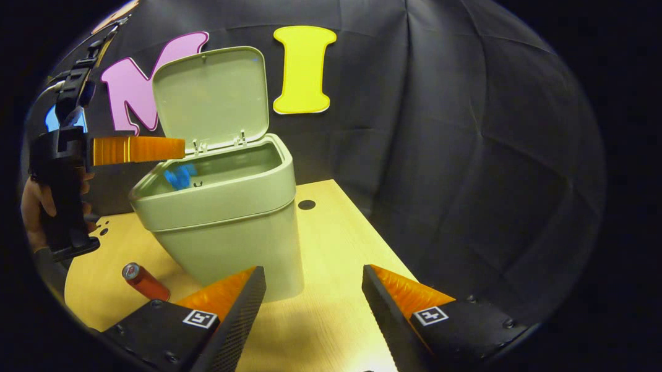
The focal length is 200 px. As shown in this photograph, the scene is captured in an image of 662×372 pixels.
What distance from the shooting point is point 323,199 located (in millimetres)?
625

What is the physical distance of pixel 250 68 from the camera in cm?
23.9

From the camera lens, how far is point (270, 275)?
0.835 ft

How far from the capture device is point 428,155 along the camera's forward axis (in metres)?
0.588

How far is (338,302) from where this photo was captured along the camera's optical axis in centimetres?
31.3

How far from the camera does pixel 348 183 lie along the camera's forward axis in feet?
2.446

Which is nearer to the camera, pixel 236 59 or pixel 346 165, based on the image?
pixel 236 59

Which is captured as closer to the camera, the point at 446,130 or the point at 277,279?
the point at 277,279

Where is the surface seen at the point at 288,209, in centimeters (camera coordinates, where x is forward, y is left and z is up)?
(20.9, 4.5, -2.9)

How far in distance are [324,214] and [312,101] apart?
0.363 meters

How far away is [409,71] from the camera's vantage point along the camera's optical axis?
515 mm

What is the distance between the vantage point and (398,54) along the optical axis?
47.9 centimetres

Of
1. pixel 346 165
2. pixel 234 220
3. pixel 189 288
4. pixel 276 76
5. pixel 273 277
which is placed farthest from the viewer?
pixel 346 165

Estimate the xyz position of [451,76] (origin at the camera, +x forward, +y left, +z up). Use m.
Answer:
(0.415, -0.363, 0.358)

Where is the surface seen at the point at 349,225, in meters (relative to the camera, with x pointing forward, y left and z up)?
(0.524, -0.050, -0.119)

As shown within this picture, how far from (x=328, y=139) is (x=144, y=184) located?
1.688ft

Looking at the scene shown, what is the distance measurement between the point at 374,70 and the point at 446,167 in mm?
400

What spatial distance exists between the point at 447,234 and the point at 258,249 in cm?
64.5

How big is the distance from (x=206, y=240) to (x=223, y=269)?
71 millimetres

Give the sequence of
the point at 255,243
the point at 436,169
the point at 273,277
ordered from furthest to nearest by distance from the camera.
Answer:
the point at 436,169 > the point at 273,277 > the point at 255,243

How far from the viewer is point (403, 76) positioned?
1.748ft

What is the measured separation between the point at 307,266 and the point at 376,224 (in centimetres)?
52.6

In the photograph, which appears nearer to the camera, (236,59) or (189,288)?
(236,59)
